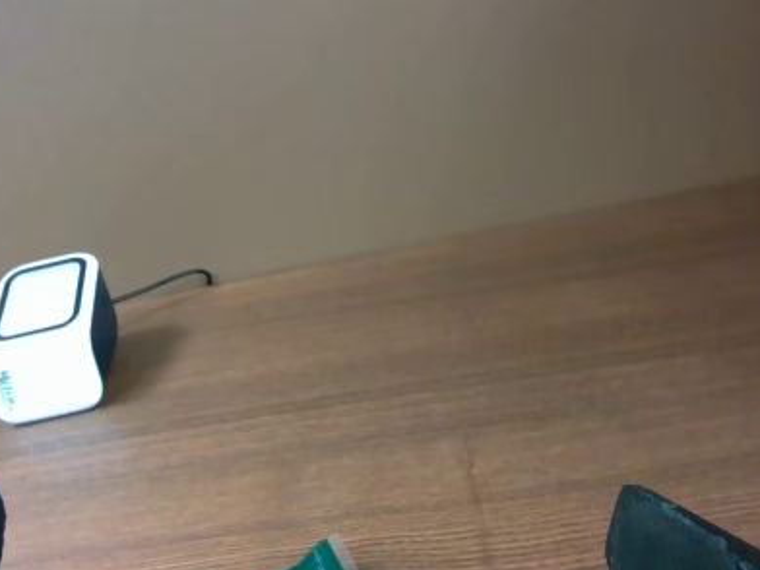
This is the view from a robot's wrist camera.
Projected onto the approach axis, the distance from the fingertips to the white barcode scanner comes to 34 cm.
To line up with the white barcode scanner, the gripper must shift left.
